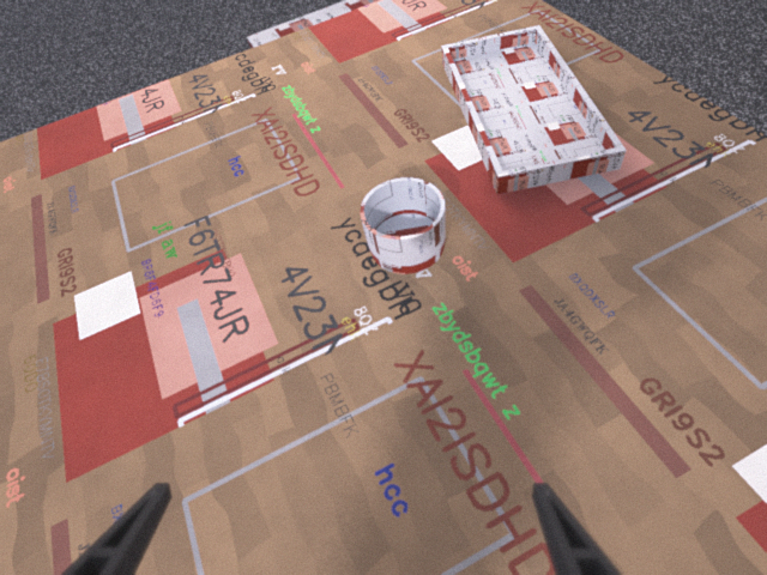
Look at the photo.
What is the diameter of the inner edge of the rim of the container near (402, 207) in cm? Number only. 5.4
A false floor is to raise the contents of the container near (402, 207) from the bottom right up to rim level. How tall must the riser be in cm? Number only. 3.4
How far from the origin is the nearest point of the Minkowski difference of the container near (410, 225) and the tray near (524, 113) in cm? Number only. 5.6
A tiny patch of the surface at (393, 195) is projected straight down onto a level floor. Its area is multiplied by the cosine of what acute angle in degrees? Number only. 89
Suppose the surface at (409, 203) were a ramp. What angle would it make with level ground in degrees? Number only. 88
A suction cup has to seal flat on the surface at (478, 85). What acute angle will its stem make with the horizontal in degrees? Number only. 90
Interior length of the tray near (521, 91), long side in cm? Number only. 18.9
